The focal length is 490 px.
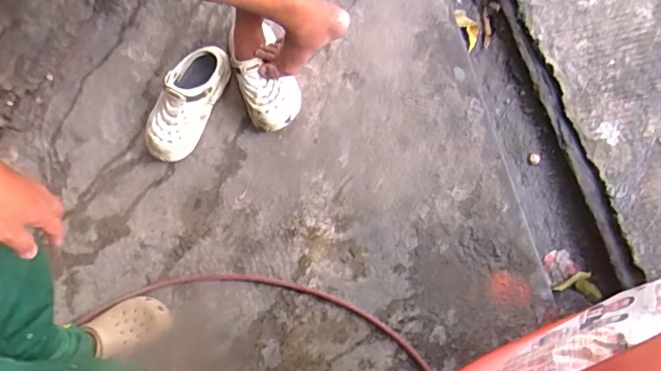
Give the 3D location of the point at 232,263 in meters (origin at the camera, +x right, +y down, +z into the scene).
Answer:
(-0.229, 0.183, 1.150)

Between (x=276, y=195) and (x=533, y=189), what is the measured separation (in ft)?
2.02

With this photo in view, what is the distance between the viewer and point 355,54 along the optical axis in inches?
48.16

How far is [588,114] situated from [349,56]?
58.2 cm

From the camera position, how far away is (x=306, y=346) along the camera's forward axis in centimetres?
108.6

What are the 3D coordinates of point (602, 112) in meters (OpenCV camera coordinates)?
(0.634, -0.171, 1.142)

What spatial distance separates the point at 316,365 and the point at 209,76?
0.72m

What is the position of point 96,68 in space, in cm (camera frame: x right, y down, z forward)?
(-62.2, -31.0, 130.5)

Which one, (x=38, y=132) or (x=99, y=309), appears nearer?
(x=99, y=309)

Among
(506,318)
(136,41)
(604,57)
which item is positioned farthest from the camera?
(136,41)

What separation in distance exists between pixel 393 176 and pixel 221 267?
45.5 centimetres

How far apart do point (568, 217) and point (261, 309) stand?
0.74 m

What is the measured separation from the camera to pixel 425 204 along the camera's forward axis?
112.4 cm

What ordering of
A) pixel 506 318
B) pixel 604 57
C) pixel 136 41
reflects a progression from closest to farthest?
pixel 506 318, pixel 604 57, pixel 136 41

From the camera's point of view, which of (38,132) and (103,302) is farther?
(38,132)

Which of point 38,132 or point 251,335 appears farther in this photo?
point 38,132

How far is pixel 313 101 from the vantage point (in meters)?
1.22

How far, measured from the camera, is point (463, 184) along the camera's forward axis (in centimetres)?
113.1

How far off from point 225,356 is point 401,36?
2.869ft

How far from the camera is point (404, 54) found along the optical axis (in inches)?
47.66

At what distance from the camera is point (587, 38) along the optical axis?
1191 millimetres

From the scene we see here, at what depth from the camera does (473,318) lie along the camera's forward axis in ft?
3.48

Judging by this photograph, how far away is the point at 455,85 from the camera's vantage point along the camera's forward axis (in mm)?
1175
